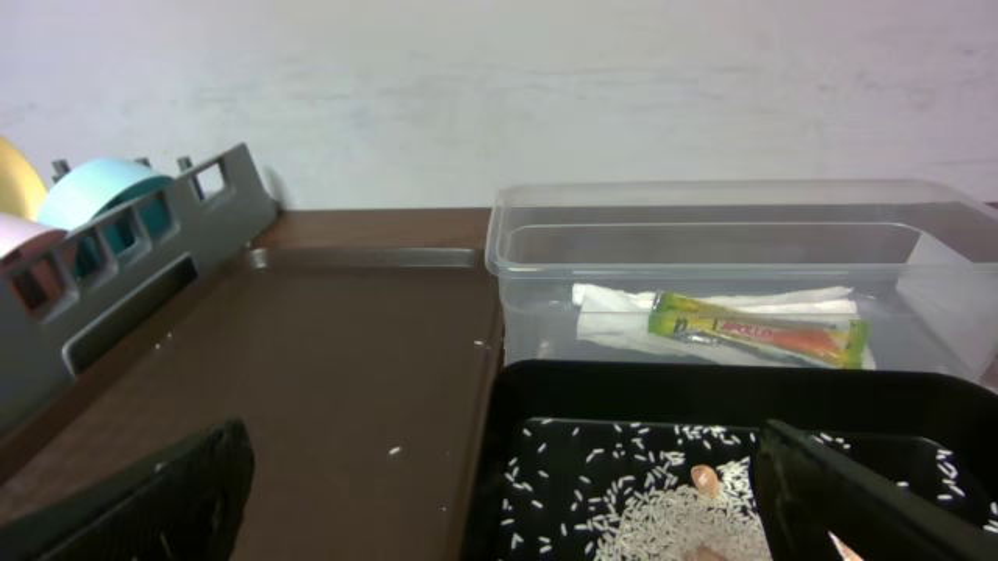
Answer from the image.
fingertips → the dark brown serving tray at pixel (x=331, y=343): 329 mm
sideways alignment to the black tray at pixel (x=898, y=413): right 231 mm
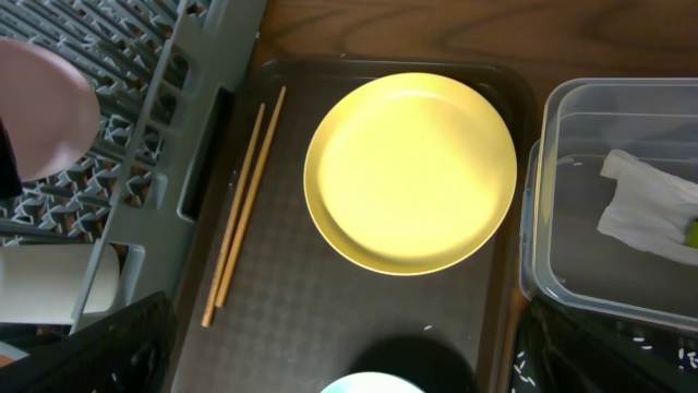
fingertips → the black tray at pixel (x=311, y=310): 243 mm
